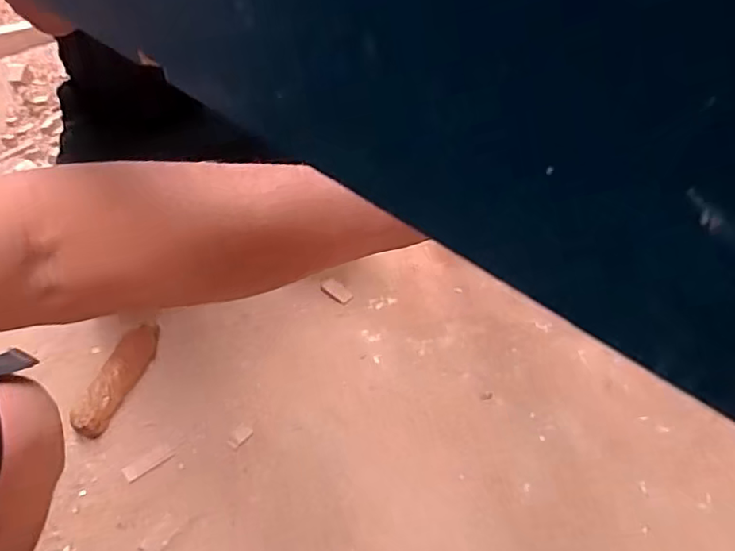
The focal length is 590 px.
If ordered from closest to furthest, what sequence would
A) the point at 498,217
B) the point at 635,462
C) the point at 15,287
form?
the point at 498,217, the point at 15,287, the point at 635,462

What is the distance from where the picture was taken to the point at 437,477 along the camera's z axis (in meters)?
0.889

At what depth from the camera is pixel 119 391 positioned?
3.173ft

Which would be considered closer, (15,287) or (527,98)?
(527,98)

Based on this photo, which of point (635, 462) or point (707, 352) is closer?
point (707, 352)

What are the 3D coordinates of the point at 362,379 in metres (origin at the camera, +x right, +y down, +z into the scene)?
(-0.009, 0.183, 1.036)

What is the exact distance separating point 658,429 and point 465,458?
315mm

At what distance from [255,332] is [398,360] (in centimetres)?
27.3

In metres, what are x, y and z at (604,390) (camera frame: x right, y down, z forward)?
(0.399, 0.193, 0.987)

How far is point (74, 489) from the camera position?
89.1 centimetres

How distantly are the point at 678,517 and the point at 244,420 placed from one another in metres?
0.674

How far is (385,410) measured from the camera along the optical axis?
0.986m

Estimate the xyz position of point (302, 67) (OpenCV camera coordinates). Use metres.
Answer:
(-0.013, -0.042, 0.117)

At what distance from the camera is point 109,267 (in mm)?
310

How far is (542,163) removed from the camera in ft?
0.277

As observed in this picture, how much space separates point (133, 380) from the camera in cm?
101.5

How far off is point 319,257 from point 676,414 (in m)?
0.832

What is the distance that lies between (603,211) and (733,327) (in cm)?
2.2

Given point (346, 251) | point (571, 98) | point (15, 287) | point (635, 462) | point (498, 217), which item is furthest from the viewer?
point (635, 462)

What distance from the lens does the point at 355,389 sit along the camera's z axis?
1.020 metres

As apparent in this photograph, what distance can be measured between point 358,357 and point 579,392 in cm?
38.6

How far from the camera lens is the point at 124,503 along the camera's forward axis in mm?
876

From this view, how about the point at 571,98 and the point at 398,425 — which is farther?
the point at 398,425
